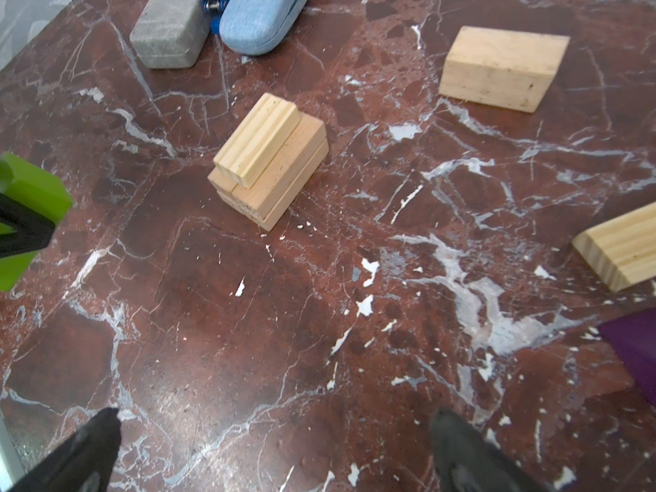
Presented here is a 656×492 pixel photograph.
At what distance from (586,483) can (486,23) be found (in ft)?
0.919

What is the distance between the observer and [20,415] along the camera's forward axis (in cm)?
19.2

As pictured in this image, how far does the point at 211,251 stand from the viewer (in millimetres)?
224

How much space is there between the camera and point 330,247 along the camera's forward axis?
0.702 ft

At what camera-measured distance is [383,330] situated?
0.191 m

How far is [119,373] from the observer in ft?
0.644

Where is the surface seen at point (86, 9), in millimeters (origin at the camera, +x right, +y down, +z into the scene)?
(-347, -320, 394)

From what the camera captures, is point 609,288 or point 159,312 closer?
point 609,288

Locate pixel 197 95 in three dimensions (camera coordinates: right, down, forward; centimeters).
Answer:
(-12.9, -13.9, 28.9)

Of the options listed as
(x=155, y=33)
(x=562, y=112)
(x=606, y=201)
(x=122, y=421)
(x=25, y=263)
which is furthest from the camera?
(x=155, y=33)

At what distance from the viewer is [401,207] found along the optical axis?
21.9cm

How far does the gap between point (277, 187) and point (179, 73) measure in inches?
8.16

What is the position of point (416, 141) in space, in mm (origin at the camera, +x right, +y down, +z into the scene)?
(60, -69, 237)

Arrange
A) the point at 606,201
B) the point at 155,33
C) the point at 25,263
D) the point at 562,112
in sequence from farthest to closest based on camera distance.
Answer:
the point at 155,33
the point at 562,112
the point at 606,201
the point at 25,263

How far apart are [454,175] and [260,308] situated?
0.151 m

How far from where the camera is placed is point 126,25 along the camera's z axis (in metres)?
0.359

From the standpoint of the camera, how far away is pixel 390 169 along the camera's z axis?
0.758 ft

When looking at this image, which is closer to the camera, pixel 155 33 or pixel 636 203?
pixel 636 203

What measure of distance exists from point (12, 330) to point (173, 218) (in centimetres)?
16.2

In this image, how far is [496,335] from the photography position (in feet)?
0.606

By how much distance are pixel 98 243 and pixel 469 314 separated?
11.04 inches

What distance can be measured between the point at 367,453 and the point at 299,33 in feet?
1.061

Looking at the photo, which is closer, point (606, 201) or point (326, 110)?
point (606, 201)
